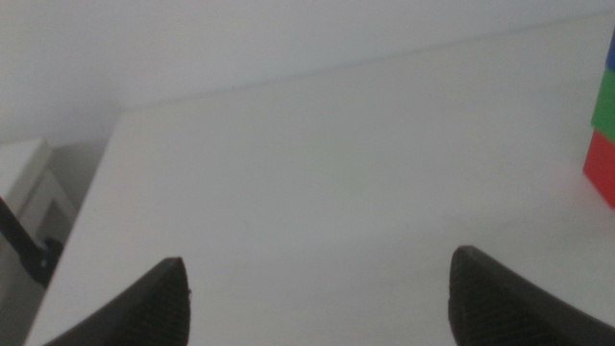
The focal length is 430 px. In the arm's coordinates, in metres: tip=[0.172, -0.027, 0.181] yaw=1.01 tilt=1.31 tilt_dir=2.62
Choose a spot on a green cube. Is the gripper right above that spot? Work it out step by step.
Green cube: pixel (602, 120)
Spot straight below the gripper: below the picture
Offset right in the picture ≈ 0.209 m
Offset up in the picture ≈ 0.210 m
Picture right, in the arm's axes = (cos(yaw), sin(yaw)) = (cos(1.01), sin(1.01)) = (0.532, 0.847)
Picture up, in the arm's axes = (-sin(yaw), cos(yaw)) = (-0.847, 0.532)
Move = offset right × picture right + offset up × picture up = 0.209 × (0.532, 0.847) + 0.210 × (-0.847, 0.532) = (-0.067, 0.289) m
Goal = tip + move = (0.172, -0.027) + (-0.067, 0.289) = (0.105, 0.262) m
Distance to move = √((-0.067)² + 0.289²) = 0.297 m
Lined up (within 0.02 m)? 0.297 ≥ 0.02, so no
